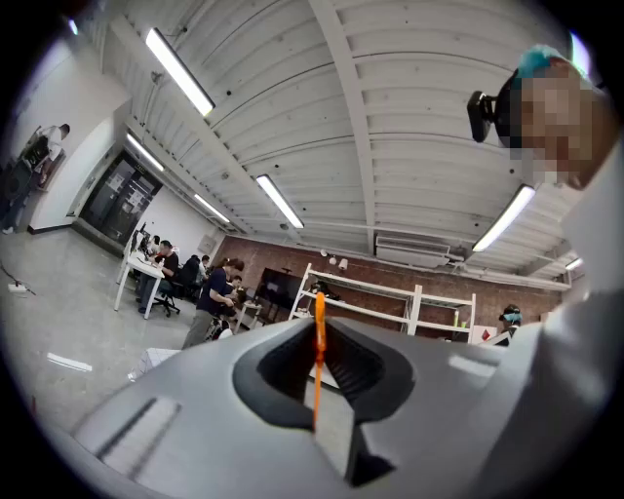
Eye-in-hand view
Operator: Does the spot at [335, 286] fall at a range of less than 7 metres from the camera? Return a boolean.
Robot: true
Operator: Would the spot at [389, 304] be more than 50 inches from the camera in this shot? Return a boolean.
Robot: true
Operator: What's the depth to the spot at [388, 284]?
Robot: 2835 millimetres
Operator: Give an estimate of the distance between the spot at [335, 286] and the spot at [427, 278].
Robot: 1962 millimetres
